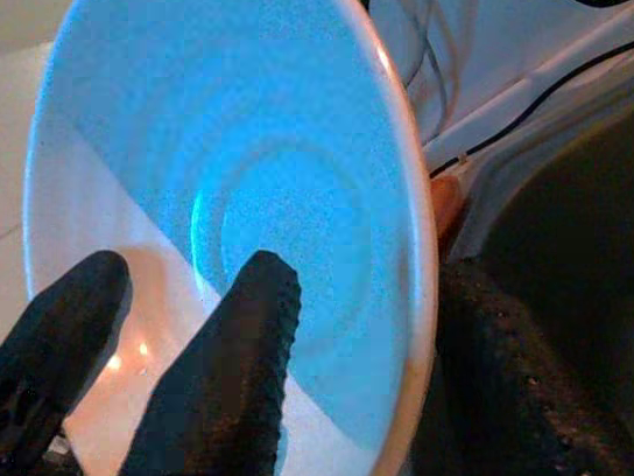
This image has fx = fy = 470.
Looking at pixel (325,389) and pixel (36,182), the camera sits closer to pixel (325,389).
Looking at pixel (101,20) and pixel (453,386), the camera sits closer to pixel (453,386).
Looking at pixel (100,191) and pixel (504,309), the camera sits closer to pixel (504,309).
A string stretched from pixel (101,20) to pixel (453,386) would measure 14.5 cm.
As far as I can tell, pixel (431,291) is 6.8 cm from the camera.
Measured in 3D, the distance from pixel (100,191) to pixel (504,309) is 16.6 cm.
